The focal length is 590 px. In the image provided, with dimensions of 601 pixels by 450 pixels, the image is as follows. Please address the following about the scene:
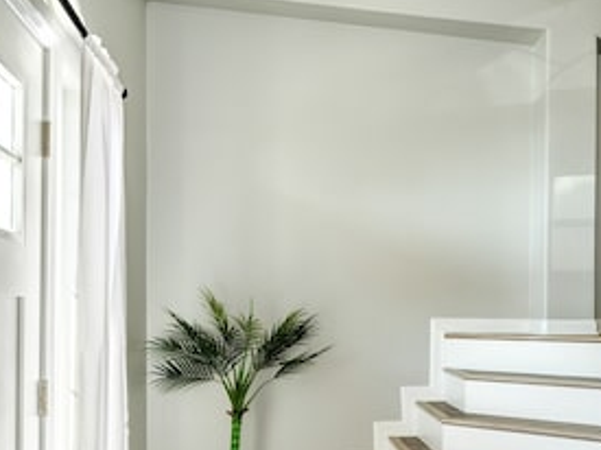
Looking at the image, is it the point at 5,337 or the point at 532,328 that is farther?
the point at 532,328

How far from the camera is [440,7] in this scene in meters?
3.37

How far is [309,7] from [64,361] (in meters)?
2.28

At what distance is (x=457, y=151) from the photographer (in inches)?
137

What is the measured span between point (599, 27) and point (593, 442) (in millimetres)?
2494

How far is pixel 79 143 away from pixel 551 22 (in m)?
2.65

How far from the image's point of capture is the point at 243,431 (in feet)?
10.4

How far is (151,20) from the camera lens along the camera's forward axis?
11.5ft

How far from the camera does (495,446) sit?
2.31 metres

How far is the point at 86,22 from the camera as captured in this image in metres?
2.41

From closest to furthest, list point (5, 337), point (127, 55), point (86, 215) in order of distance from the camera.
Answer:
point (5, 337) < point (86, 215) < point (127, 55)

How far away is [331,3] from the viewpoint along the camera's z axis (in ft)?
11.0

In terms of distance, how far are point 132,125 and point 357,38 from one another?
1327 millimetres

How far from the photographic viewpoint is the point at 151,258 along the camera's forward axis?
3314 millimetres

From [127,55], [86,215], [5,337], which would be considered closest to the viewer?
[5,337]

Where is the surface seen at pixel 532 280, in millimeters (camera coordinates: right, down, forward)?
(1411, 332, 3378)

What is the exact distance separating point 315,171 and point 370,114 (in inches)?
18.1

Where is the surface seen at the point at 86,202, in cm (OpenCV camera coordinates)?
(-64, -5, 206)

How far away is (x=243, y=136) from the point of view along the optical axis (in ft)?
11.2

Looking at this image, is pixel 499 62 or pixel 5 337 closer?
pixel 5 337

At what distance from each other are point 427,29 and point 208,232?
1.69 m

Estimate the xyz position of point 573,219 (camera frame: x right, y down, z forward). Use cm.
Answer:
(163, -4, 330)

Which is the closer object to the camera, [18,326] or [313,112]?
[18,326]
